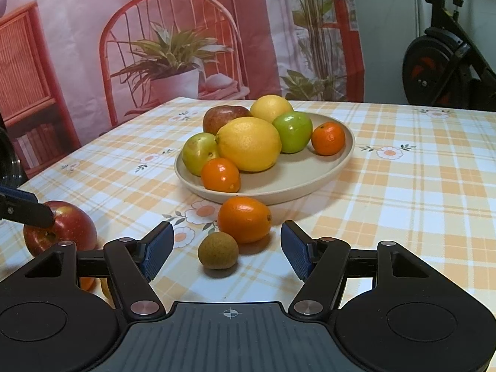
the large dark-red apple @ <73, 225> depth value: 20 cm
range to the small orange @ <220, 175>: 25 cm
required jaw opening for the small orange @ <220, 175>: 4 cm
